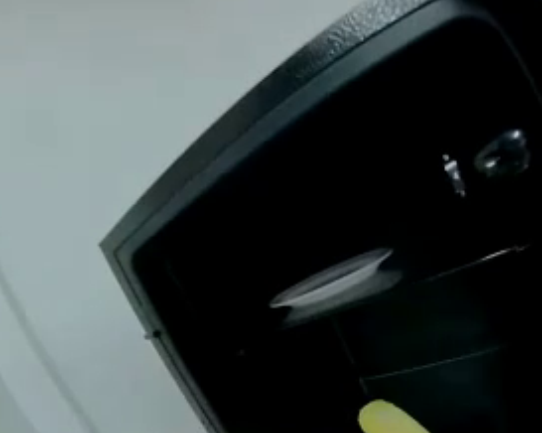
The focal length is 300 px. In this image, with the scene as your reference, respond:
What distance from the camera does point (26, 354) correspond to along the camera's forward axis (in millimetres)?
468

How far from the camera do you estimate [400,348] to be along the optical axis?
0.45m

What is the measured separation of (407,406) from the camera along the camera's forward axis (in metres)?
0.44

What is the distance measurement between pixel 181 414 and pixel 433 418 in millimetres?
545

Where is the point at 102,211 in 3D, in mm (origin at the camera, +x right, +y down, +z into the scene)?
(-399, -26, 665)

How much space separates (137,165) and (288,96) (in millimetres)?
672

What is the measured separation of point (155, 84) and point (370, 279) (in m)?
0.82

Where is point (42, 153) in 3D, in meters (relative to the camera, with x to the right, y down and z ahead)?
(-0.550, -0.182, 0.641)

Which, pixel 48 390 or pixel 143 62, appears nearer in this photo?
pixel 48 390

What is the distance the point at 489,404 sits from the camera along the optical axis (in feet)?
1.22

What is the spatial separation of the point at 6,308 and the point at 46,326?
0.10 metres

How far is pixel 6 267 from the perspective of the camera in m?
0.51

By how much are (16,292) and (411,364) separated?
798 millimetres

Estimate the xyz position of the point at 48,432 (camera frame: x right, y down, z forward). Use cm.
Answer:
(-47.1, 42.4, 42.3)

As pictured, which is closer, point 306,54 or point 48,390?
point 306,54

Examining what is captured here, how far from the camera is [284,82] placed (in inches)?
7.02

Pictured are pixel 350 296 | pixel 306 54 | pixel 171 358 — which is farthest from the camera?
pixel 350 296

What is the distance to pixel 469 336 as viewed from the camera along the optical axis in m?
0.39

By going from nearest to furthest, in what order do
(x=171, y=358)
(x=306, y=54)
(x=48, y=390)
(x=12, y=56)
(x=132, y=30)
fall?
(x=306, y=54), (x=171, y=358), (x=48, y=390), (x=12, y=56), (x=132, y=30)

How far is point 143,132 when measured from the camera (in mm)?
790

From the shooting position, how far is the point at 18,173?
0.60 m

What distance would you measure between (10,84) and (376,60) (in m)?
0.95

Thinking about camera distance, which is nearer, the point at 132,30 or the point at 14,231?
the point at 14,231
